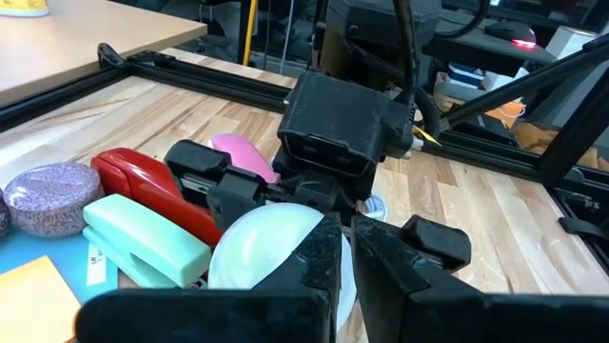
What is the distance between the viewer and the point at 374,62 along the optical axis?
0.176 meters

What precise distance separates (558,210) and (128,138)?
1.968 feet

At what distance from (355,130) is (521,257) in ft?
1.081

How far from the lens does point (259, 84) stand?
560 millimetres

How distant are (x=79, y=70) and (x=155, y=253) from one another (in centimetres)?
46.7

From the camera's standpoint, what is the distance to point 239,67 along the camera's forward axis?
0.648 m

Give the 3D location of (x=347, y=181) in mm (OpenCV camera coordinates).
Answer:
(22, 3, 170)

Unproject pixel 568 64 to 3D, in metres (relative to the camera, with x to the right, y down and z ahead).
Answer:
(0.349, -0.148, 0.408)

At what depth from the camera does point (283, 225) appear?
12.9 centimetres

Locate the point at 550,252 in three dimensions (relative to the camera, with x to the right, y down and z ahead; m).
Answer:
(0.291, 0.093, 0.365)

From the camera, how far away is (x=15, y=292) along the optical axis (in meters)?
0.204

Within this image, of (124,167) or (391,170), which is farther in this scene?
(391,170)

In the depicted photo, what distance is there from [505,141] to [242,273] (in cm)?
60.4

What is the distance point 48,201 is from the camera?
22.9cm

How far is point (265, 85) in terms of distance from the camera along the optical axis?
0.563 metres

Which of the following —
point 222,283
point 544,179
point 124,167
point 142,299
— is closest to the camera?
point 142,299

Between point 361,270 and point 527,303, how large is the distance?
0.178 ft

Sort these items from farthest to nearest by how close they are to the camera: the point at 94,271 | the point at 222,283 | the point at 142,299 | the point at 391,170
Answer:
1. the point at 391,170
2. the point at 94,271
3. the point at 222,283
4. the point at 142,299

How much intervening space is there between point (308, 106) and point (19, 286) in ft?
0.767

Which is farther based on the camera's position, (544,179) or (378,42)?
(544,179)

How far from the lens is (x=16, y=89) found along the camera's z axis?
16.58 inches

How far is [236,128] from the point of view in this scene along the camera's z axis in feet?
1.490

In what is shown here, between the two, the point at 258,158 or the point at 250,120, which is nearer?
the point at 258,158
